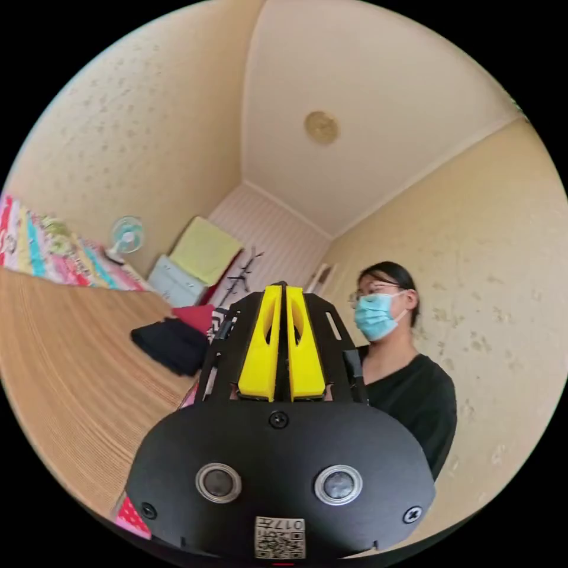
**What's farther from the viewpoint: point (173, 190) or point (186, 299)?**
point (186, 299)

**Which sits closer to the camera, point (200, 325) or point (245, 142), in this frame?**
point (200, 325)

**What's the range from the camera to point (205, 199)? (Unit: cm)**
267

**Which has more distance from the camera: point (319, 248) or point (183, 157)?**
point (319, 248)

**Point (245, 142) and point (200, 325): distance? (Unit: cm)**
328

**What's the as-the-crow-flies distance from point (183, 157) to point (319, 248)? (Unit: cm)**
307

